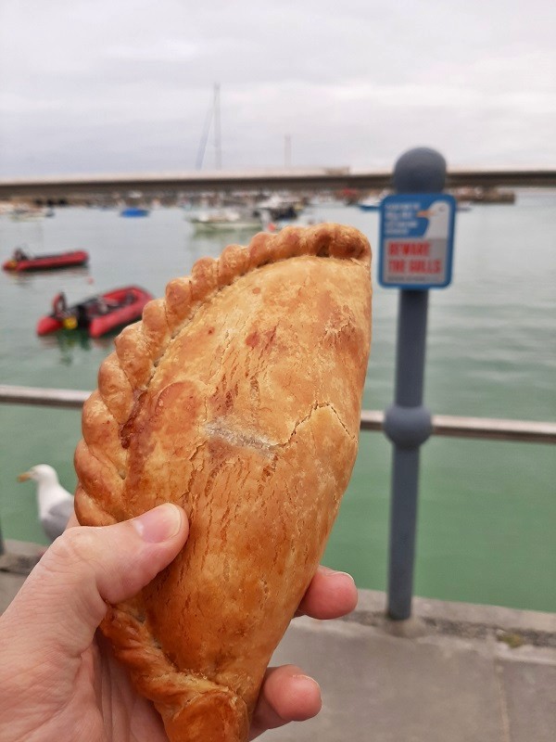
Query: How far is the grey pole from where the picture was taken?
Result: It's 1.87 metres away.
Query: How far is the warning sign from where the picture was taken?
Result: It's 1.78 metres away.
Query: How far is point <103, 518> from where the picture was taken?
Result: It's 1.22 metres away.
